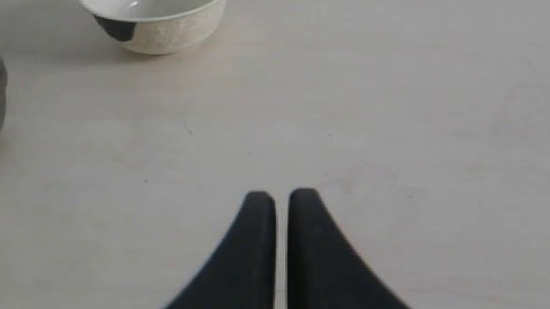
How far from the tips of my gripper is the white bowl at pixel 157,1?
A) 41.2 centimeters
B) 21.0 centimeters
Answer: A
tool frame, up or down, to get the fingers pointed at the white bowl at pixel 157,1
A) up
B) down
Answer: B
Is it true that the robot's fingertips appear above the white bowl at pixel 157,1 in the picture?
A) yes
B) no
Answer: B
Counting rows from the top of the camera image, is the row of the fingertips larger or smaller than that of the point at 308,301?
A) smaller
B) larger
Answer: A
